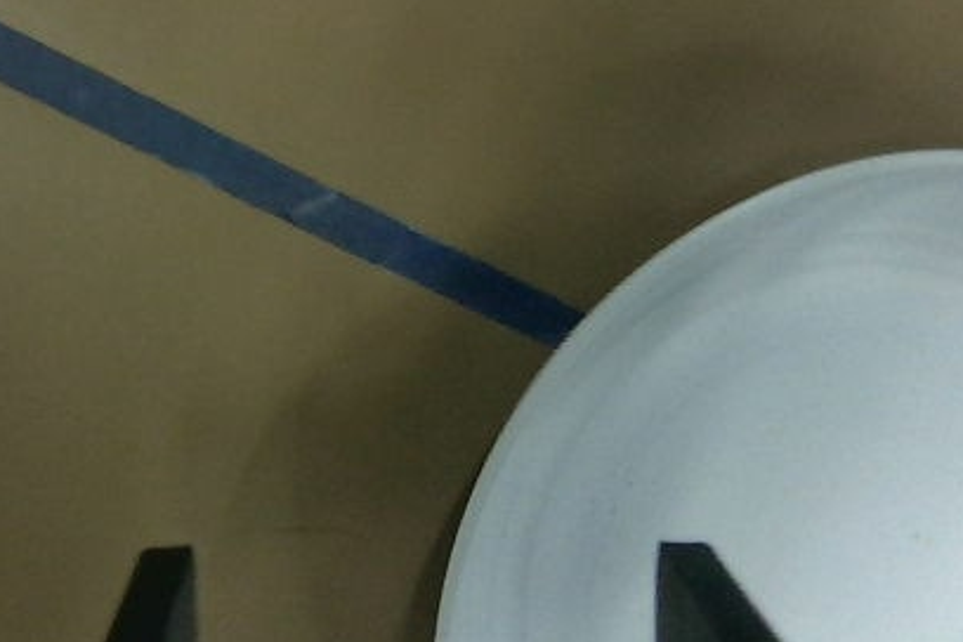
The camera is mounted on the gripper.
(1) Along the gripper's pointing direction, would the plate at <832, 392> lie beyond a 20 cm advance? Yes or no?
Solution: no
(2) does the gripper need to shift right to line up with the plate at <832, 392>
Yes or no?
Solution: yes
